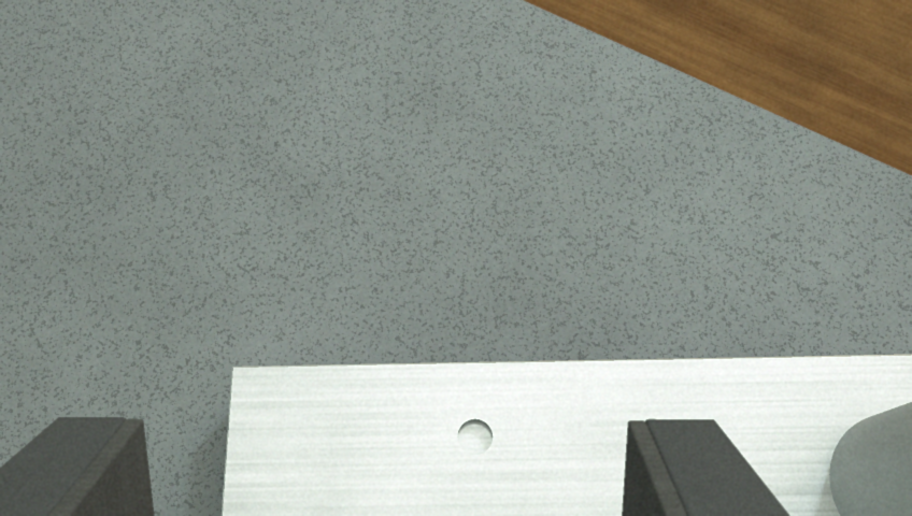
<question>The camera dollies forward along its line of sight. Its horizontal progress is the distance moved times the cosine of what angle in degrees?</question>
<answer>70</answer>
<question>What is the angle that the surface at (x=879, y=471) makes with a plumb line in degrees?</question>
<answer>0</answer>
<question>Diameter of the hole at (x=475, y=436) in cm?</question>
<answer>1.0</answer>
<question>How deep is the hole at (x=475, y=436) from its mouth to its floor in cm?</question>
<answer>0.4</answer>
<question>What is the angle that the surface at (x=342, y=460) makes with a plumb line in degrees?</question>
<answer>90</answer>
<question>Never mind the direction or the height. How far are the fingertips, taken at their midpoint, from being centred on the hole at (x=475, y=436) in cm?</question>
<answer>2.6</answer>
